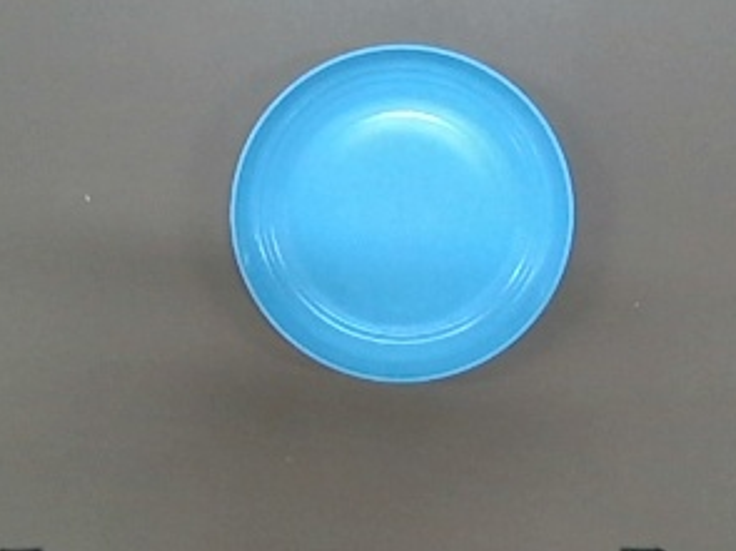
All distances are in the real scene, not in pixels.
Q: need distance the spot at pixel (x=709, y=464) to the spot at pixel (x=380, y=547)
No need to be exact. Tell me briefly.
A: Straight line: 21 cm.
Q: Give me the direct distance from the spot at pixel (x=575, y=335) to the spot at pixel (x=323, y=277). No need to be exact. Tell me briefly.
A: Close to 16 cm.
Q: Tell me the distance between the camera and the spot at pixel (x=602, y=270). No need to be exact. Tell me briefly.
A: It's about 58 cm away.
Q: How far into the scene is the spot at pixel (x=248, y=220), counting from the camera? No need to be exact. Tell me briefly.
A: Maybe 56 cm.
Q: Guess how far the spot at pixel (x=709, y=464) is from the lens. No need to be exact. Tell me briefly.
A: The depth is 61 cm.
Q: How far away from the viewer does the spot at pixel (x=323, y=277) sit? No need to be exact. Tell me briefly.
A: It's roughly 58 cm from the lens.
